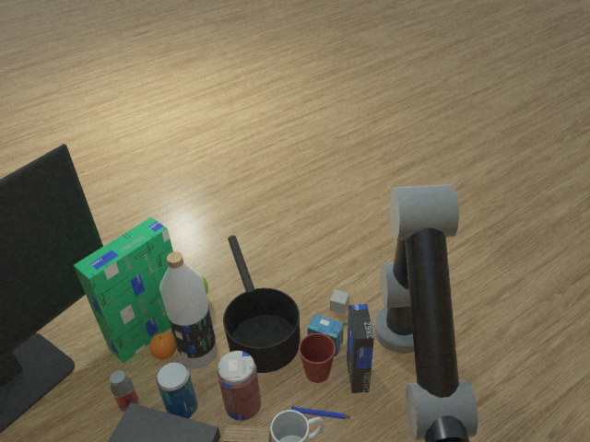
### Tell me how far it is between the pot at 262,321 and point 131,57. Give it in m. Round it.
The distance is about 1.6 m.

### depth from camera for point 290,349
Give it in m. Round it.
About 1.2 m from the camera.

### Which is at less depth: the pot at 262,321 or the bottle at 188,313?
The bottle is closer.

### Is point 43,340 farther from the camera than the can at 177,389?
yes

